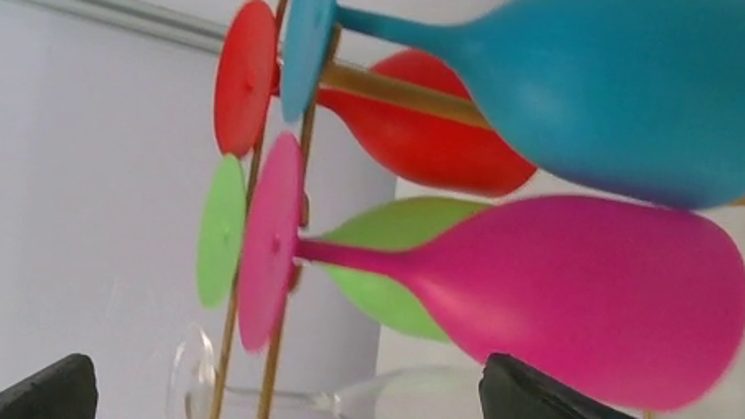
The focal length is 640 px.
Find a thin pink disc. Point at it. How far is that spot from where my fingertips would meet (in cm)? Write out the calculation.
Where the fingertips would meet: pixel (286, 365), depth ≈ 14.9 cm
Thin pink disc: pixel (265, 271), depth ≈ 21.9 cm
Ahead = object depth - fingertip depth = 21.9 - 14.9 = 7.0 cm
Right of the fingertips ≈ -0.8 cm
Down from the fingertips ≈ -2.4 cm
Distance = √(ahead² + right² + down²) = √(7.0² + (-0.8)² + (-2.4)²) = 7.4 cm
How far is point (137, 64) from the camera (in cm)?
77.3
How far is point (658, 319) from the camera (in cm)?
21.8
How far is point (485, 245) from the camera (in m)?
0.225
